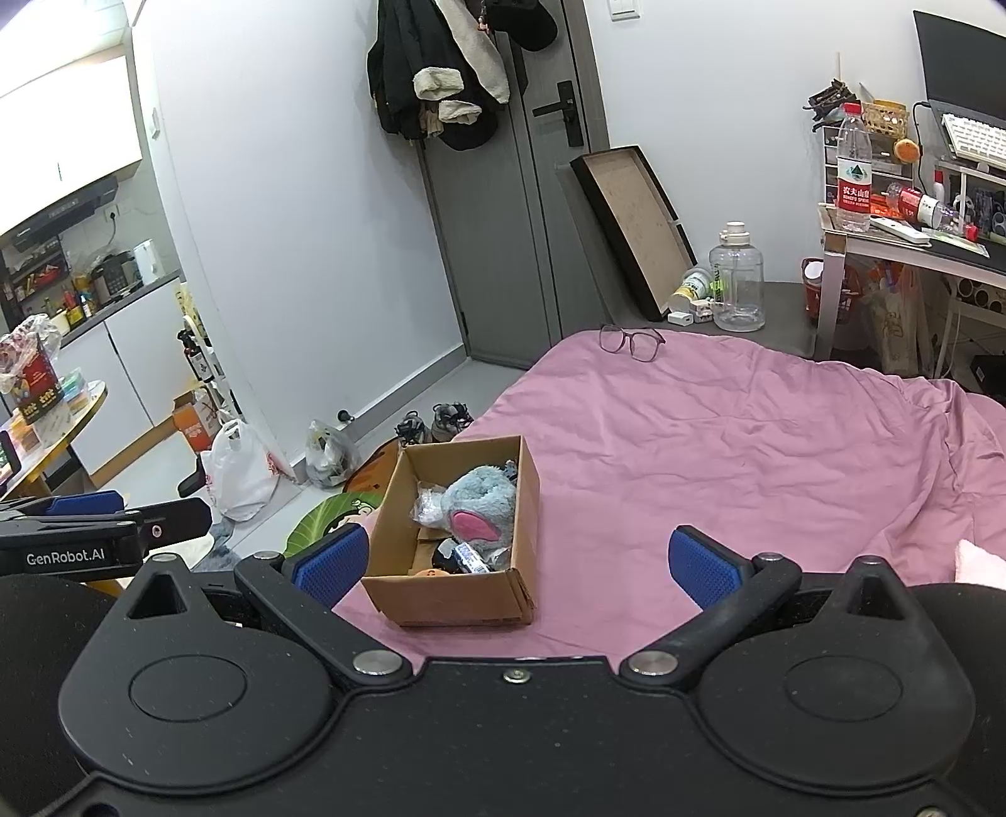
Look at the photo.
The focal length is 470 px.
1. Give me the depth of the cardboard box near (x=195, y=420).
About 1609 mm.
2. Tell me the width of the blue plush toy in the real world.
About 76 mm.
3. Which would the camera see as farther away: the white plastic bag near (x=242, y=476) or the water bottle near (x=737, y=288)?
The white plastic bag.
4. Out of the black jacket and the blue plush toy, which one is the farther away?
The black jacket.
